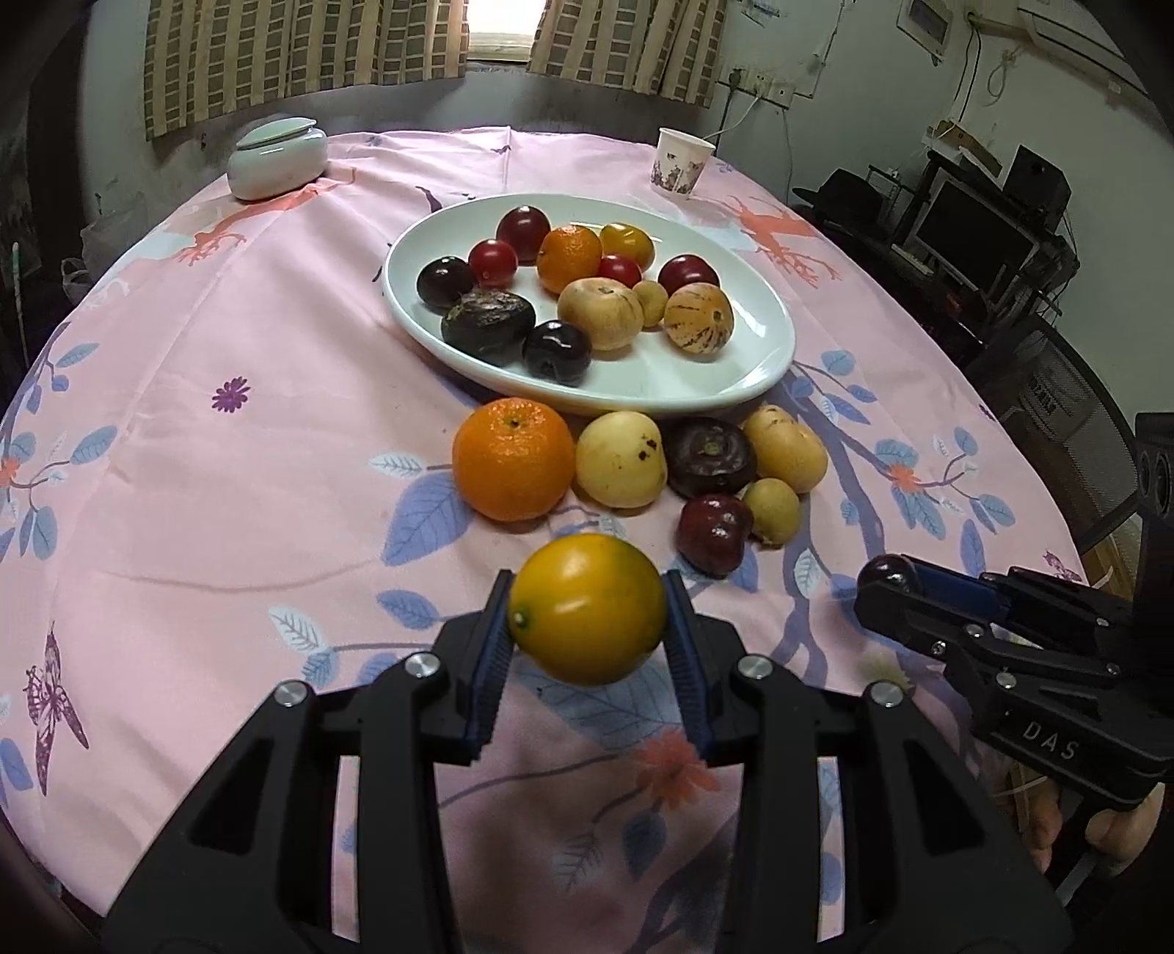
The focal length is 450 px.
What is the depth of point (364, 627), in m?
0.14
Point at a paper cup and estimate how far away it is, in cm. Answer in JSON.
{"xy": [682, 157], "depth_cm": 43.8}
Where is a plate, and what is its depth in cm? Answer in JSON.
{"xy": [650, 376], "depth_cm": 23.8}
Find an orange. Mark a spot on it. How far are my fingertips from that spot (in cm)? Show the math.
Where the fingertips would meet: at (585, 583), depth ~ 13.1 cm
Orange: at (511, 448), depth ~ 15.2 cm
Forward = object depth - fingertip depth = 15.2 - 13.1 = 2.1 cm
Right of the fingertips ~ -2.5 cm
Down from the fingertips ~ -4.1 cm
Distance = sqrt(forward**2 + right**2 + down**2) = sqrt(2.1**2 + (-2.5)**2 + (-4.1)**2) = 5.2 cm
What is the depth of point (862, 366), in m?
0.30
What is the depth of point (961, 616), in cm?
10.4
